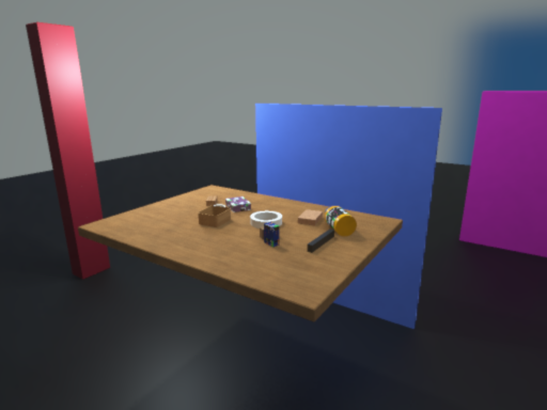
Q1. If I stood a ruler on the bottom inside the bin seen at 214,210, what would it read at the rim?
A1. Roughly 0.04 m

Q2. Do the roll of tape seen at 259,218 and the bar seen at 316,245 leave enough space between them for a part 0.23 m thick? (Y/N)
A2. N

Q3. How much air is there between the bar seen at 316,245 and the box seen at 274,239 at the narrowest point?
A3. Roughly 0.08 m

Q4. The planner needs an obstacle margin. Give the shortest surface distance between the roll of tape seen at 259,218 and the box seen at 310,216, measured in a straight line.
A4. Roughly 0.05 m

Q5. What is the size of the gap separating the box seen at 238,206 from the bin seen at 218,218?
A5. Roughly 0.06 m

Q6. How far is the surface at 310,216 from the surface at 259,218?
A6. Roughly 0.16 m

